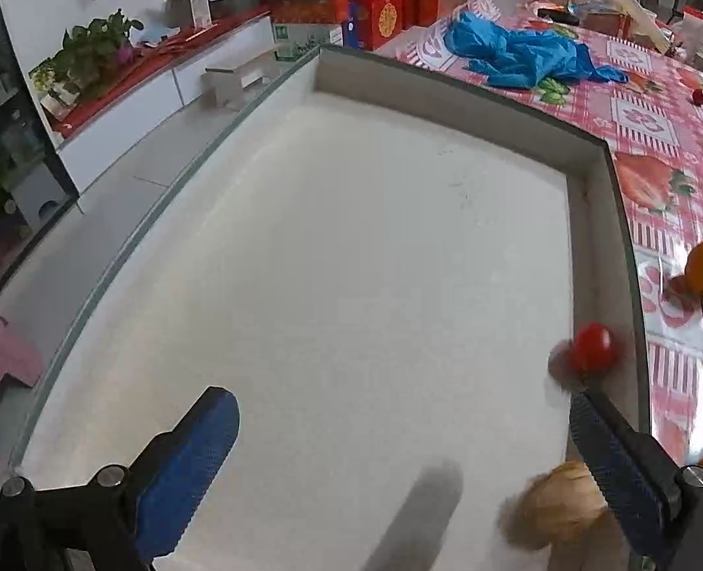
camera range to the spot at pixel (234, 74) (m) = 1.38
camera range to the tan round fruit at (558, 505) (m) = 0.11
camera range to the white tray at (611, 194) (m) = 0.20
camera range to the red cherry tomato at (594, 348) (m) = 0.15
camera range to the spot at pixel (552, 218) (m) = 0.22
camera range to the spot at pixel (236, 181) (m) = 0.20
